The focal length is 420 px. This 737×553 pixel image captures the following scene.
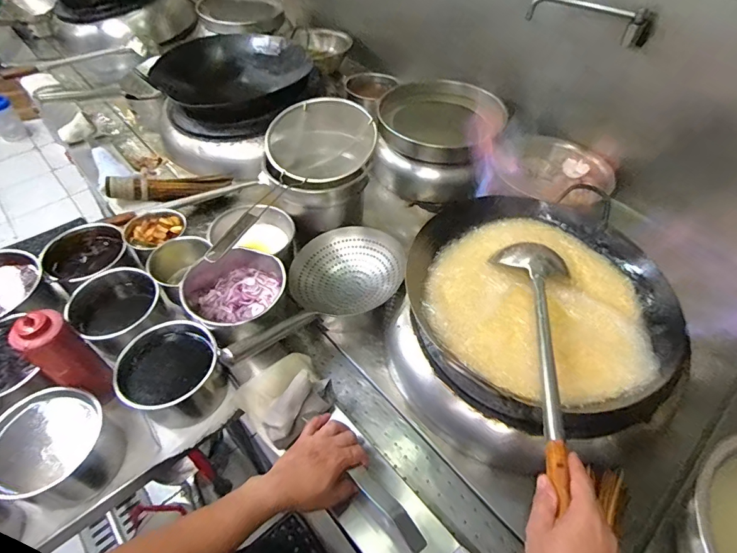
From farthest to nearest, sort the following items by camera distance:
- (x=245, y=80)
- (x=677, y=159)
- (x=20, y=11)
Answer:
(x=20, y=11) → (x=245, y=80) → (x=677, y=159)

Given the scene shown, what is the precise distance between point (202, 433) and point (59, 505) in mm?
220

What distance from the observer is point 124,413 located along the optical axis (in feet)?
2.336

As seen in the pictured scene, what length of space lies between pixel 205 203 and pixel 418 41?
939 millimetres

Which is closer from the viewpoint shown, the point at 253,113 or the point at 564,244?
the point at 564,244

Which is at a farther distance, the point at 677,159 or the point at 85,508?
the point at 677,159

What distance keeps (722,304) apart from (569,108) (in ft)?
2.182

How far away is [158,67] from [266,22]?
57.2 centimetres

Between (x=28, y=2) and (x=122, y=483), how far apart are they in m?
2.157

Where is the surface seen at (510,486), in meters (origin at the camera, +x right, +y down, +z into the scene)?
(0.228, 0.338, 0.673)

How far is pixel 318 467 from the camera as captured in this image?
55.6 centimetres

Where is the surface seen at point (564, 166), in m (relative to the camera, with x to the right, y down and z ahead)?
(0.525, -0.292, 1.115)

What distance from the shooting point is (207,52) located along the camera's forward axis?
4.194 feet

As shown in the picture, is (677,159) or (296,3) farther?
(296,3)

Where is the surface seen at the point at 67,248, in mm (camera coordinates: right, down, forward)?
(-626, -58, 888)

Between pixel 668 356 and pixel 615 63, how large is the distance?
801 millimetres

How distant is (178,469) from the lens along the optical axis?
4.203ft

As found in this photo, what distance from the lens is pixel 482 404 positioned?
68.1 centimetres

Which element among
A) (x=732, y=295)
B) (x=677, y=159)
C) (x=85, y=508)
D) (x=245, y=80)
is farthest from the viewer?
(x=245, y=80)

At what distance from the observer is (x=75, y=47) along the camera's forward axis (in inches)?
64.66

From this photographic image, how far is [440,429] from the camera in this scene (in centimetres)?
77.3

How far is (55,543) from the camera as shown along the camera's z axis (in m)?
0.625

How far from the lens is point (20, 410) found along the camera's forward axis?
25.23 inches
